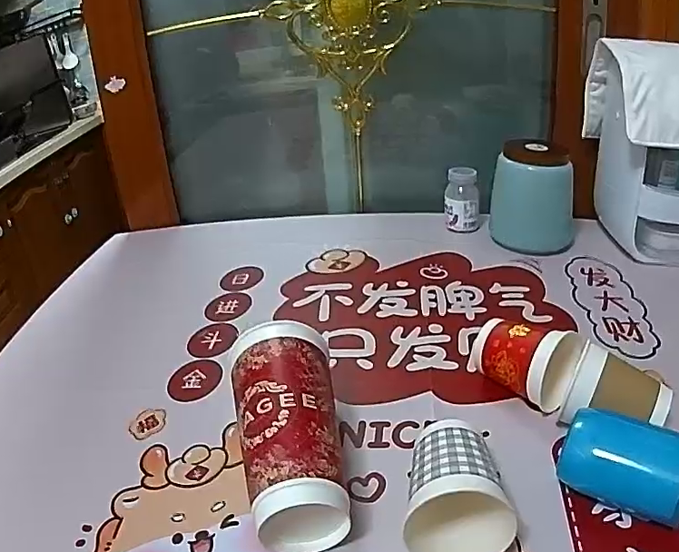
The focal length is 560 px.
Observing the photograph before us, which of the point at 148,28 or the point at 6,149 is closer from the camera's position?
the point at 148,28

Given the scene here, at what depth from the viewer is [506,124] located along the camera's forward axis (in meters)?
0.822

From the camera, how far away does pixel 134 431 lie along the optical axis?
469mm

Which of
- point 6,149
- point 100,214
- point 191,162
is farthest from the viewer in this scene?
point 100,214

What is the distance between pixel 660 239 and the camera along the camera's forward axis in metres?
0.662

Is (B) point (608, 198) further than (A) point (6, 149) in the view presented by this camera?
No

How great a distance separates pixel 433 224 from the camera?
2.639 feet

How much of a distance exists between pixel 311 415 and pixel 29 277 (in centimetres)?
165.7

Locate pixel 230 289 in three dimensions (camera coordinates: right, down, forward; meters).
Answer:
(-0.134, 0.013, 0.682)

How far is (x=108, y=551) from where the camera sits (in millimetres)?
352

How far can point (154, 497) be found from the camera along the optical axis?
0.397 meters

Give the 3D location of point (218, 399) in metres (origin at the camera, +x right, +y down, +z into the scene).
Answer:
(-0.113, 0.110, 0.498)

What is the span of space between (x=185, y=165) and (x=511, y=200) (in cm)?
51.3

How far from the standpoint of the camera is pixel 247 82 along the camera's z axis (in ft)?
2.698

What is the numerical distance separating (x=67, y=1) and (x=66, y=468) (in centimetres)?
236.4

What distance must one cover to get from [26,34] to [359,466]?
2463 millimetres

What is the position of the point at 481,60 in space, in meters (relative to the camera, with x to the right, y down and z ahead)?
(0.202, -0.333, 0.778)

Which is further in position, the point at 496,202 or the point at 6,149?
the point at 6,149

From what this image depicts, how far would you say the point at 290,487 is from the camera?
31.8cm

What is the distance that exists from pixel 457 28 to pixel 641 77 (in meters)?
0.288

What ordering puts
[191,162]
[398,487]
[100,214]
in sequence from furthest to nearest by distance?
[100,214] → [191,162] → [398,487]

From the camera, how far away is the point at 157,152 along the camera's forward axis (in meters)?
0.855

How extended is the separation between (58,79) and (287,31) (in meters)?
1.650
